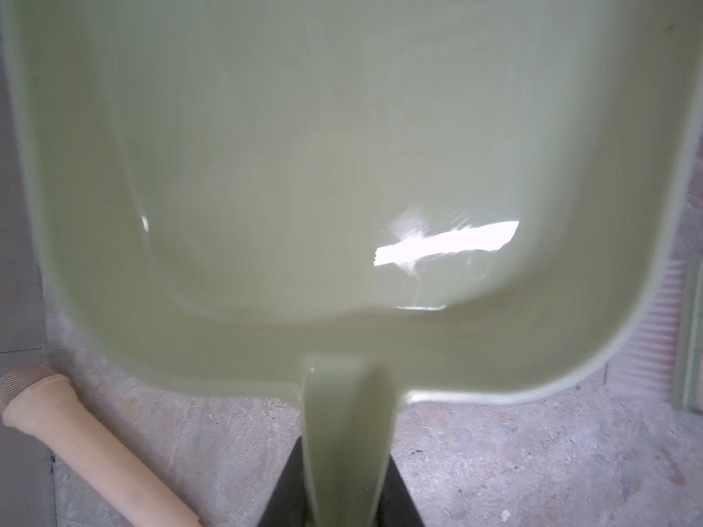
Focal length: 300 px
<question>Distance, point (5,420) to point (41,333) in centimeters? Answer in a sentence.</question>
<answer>A string stretched from point (5,420) to point (41,333) would measure 8.7 centimeters.</answer>
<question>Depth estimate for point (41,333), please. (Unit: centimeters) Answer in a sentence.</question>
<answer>The depth at point (41,333) is 28.4 centimeters.</answer>
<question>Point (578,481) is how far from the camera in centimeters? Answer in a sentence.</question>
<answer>The distance from the camera to point (578,481) is 24.8 centimeters.</answer>
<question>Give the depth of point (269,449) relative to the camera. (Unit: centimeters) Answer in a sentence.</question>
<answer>Seen from the camera, point (269,449) lies at a depth of 25.8 centimeters.</answer>
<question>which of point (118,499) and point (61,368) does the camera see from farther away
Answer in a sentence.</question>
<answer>Given point (118,499) and point (61,368), the farther one from the lens is point (61,368).</answer>
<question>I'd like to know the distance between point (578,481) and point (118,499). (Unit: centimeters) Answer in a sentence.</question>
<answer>From point (578,481) to point (118,499) it is 39.1 centimeters.</answer>
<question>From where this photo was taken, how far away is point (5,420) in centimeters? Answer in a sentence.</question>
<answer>The range from the camera to point (5,420) is 22.6 centimeters.</answer>
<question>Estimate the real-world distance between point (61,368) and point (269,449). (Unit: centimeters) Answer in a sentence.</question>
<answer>The actual distance between point (61,368) and point (269,449) is close to 22.6 centimeters.</answer>
